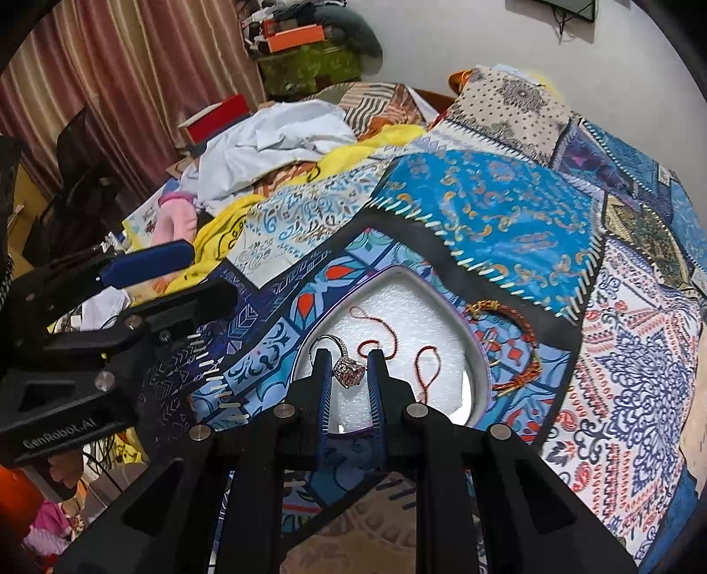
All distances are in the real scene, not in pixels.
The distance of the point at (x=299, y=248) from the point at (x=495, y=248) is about 0.174 meters.
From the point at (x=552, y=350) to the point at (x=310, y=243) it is 0.216 meters.
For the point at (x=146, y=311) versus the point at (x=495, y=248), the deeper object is the point at (x=495, y=248).
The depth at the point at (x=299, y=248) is 0.247 meters.
